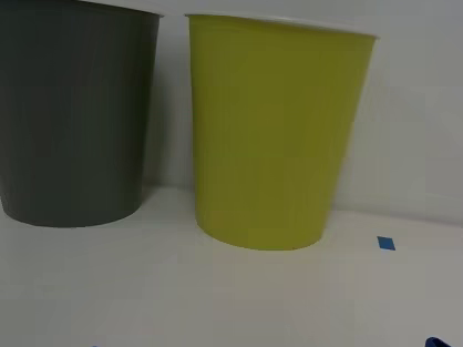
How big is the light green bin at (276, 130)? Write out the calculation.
Actual size ≈ 22.6 cm
Opposite edges: (257, 248), (282, 22)
Size in the image = sqrt((282 - 257)^2 + (248 - 22)^2) = 227 px
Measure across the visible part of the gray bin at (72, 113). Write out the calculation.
Actual size ≈ 22.7 cm
Opposite edges: (57, 227), (80, 2)
Size in the image = sqrt((80 - 57)^2 + (227 - 2)^2) = 226 px
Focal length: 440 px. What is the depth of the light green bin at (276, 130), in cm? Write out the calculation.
Depth = focal length * actual size / size in the image = 440 * 22.6 / 227 = 43.8 cm
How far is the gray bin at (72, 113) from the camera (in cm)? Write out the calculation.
Depth = focal length * actual size / size in the image = 440 * 22.7 / 226 = 44.2 cm
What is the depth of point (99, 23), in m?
0.390
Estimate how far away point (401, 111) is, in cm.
56.9
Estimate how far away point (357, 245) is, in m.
0.520
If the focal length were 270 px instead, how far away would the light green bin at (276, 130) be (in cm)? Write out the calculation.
Depth = focal length * actual size / size in the image = 270 * 22.6 / 227 = 26.9 cm
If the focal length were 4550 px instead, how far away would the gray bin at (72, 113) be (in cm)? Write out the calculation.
Depth = focal length * actual size / size in the image = 4550 * 22.7 / 226 = 457.0 cm
